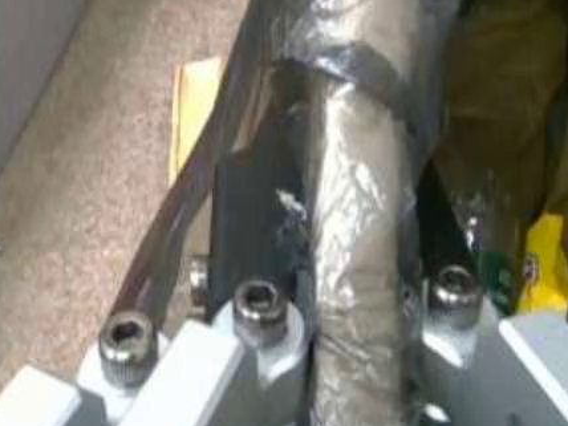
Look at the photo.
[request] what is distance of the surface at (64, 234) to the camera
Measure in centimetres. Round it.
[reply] 57 cm
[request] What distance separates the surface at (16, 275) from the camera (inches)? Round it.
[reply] 22 in
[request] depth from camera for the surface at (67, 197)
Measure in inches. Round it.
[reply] 23 in
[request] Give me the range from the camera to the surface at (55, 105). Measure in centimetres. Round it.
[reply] 63 cm
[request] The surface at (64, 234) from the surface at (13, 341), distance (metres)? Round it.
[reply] 0.08 m
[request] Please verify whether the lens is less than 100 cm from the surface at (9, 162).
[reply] yep
